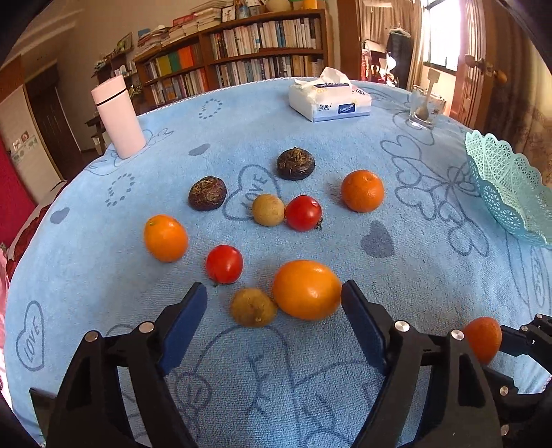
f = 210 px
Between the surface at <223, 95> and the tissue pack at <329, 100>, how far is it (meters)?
0.238 m
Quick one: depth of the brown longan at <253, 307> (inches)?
4.7 in
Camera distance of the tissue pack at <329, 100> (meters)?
0.280 m
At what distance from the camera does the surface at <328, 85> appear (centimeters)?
29.1 cm
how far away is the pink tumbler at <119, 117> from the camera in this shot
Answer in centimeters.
25.9 cm
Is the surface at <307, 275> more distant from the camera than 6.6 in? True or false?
false
